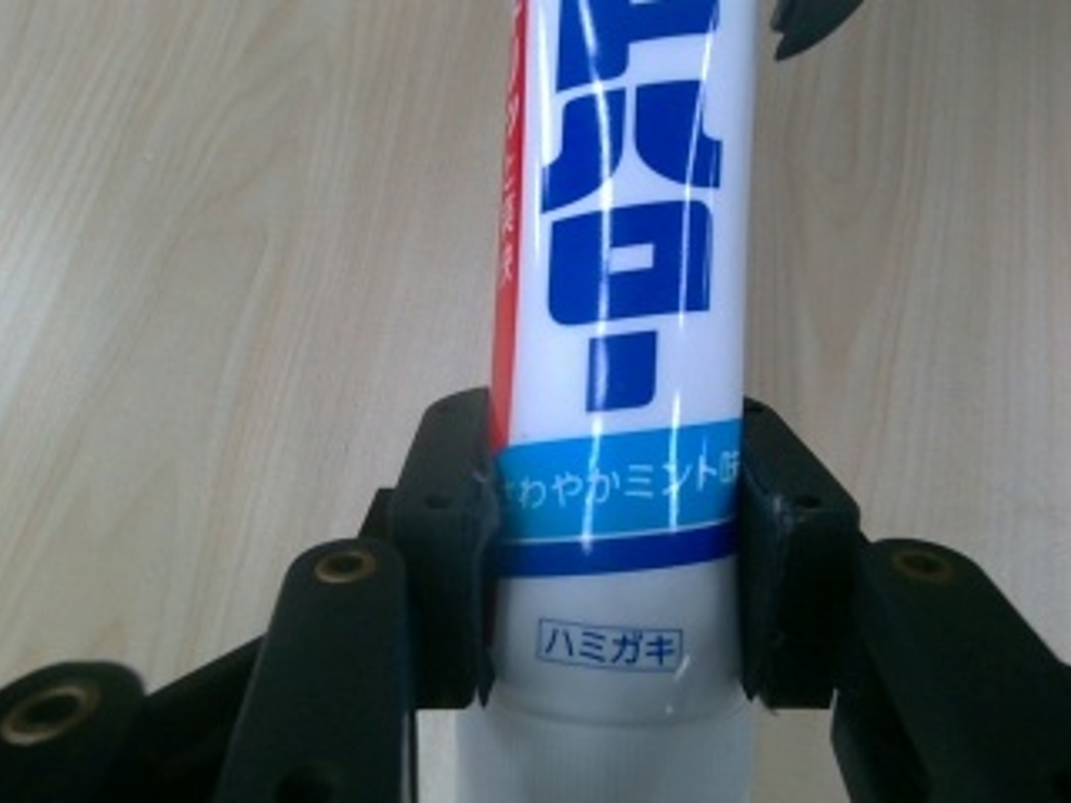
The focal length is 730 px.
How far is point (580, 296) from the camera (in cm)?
6.6
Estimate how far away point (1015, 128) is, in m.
0.200
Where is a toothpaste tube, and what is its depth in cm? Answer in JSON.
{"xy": [617, 721], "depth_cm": 6.6}
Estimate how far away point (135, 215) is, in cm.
22.2
